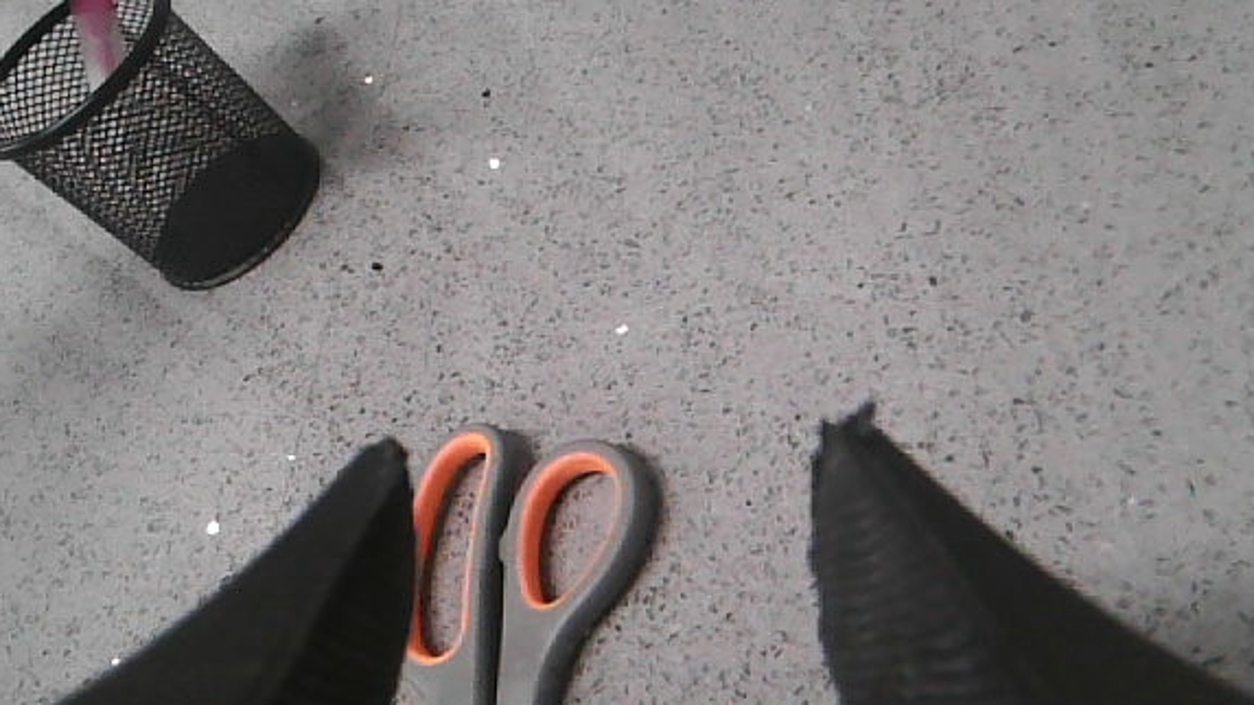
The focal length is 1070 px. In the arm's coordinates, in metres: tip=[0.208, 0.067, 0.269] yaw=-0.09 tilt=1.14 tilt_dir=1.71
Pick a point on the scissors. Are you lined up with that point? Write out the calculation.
Scissors: at (495, 686)
Where the gripper would land if lowered vertically: below the picture
Offset right in the picture ≈ -0.110 m
Offset up in the picture ≈ 0.042 m
Picture right, in the arm's axes = (cos(yaw), sin(yaw)) = (cos(-0.09), sin(-0.09)) = (0.996, -0.090)
Picture up, in the arm's axes = (-sin(yaw), cos(yaw)) = (0.090, 0.996)
Move = offset right * picture right + offset up * picture up = -0.110 * (0.996, -0.090) + 0.042 * (0.090, 0.996) = (-0.106, 0.052) m
New position = tip + move = (0.208, 0.067) + (-0.106, 0.052) = (0.102, 0.119) m
Distance to move = sqrt((-0.106)^2 + 0.052^2) = 0.118 m
Lined up (within 0.02 m)? 0.118 >= 0.02, so no
